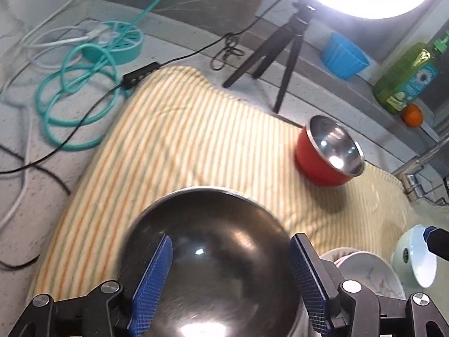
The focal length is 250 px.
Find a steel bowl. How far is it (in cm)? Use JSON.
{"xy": [336, 155], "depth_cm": 36.9}
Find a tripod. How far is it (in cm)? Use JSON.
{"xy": [293, 31], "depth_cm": 33.3}
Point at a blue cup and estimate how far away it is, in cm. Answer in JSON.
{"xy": [342, 56], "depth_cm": 44.1}
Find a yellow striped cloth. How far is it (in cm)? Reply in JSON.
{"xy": [180, 133], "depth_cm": 29.7}
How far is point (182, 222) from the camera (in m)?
0.188
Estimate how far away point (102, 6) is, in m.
0.378
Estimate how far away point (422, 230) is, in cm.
32.6
